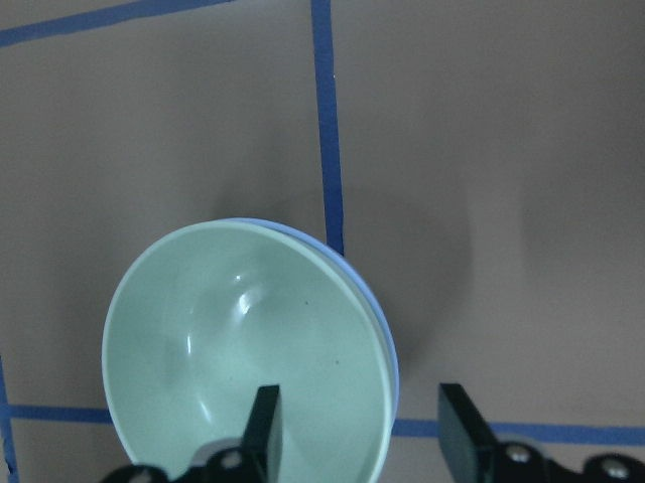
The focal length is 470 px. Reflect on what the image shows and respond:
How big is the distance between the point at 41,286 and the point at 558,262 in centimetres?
30.6

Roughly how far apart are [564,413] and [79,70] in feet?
1.082

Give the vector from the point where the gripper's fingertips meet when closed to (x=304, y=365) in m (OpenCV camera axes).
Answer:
(-0.022, 0.009, 0.094)

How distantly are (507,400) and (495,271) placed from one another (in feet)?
0.222

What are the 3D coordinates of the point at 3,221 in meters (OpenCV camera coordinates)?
(-0.208, -0.014, 0.303)

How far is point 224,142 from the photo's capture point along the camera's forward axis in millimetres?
262

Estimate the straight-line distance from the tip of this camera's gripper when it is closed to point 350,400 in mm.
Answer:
90

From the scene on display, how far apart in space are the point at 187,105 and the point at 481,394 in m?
0.224

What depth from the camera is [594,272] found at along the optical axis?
22.4cm

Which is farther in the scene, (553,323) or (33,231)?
(33,231)

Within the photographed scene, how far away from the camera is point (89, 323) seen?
0.295 m

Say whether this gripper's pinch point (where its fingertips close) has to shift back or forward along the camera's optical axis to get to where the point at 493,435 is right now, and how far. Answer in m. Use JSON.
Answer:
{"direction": "back", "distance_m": 0.038}

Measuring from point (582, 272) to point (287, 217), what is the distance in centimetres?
15.0

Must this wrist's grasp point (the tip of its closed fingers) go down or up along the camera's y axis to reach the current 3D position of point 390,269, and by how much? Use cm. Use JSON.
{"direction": "up", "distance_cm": 4.4}

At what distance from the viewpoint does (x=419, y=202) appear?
0.240 metres

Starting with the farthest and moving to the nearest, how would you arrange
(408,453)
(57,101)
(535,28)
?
(57,101), (408,453), (535,28)

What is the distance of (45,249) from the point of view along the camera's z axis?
29.7cm

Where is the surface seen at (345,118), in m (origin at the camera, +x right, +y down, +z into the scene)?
(0.011, -0.065, 0.244)

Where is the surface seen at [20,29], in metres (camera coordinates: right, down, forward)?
(-0.185, -0.131, 0.284)

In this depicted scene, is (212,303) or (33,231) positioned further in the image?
(33,231)

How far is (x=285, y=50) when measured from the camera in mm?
247

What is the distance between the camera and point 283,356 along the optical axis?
256 millimetres

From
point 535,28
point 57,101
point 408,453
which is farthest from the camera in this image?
point 57,101

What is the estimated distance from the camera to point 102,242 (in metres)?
0.287

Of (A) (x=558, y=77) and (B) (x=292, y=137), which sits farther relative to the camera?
(B) (x=292, y=137)

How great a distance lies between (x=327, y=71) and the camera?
0.244 metres

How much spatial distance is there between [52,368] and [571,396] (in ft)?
1.016
